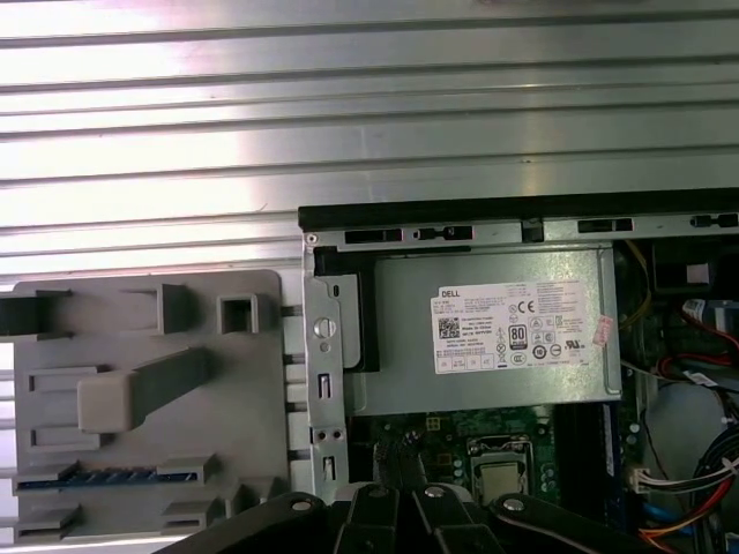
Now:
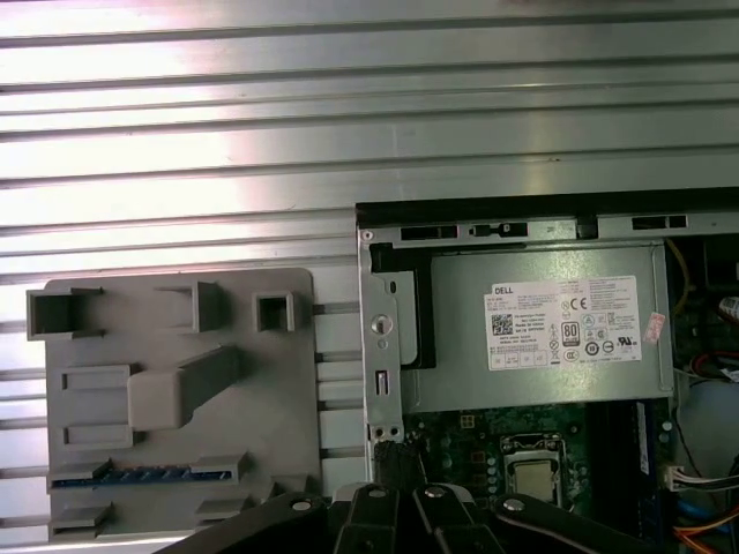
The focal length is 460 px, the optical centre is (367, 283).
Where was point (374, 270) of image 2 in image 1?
[317, 274]
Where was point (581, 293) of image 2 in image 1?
[528, 296]
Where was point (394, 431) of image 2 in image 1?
[336, 434]
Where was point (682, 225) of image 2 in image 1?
[629, 228]
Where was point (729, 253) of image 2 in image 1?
[678, 256]
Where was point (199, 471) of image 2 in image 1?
[165, 473]
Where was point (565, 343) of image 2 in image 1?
[512, 346]
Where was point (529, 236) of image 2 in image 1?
[474, 239]
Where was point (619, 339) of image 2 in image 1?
[567, 343]
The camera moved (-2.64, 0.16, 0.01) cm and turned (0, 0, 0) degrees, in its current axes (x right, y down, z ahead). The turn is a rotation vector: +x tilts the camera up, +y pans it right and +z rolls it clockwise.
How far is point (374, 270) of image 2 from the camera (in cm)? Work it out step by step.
Match in image 1: (317, 274)
Lens distortion: small
With the camera's turn undone = (317, 274) rotated by (0, 0, 0) degrees = (317, 274)
Shift in x = 317 − 374 = -57 px
Pixels from centre = 317 − 367 = -50 px
Depth = (focal length × move right − pixels from centre × move ahead) ÷ shift = (460 × (-2.64) − (-50) × 0.01) ÷ (-57) = (-1214.4 − (-0.5)) ÷ (-57) = -1213.9 ÷ (-57) = 21.3 cm
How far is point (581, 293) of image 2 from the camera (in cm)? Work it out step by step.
Match in image 1: (528, 296)
Lens distortion: small
With the camera's turn undone = (528, 296) rotated by (0, 0, 0) degrees = (528, 296)
Shift in x = 528 − 581 = -53 px
Pixels from centre = 528 − 367 = 161 px
Depth = (focal length × move right − pixels from centre × move ahead) ÷ shift = (460 × (-2.64) − 161 × 0.01) ÷ (-53) = (-1214.4 − 1.61) ÷ (-53) = -1216.01 ÷ (-53) = 22.9 cm
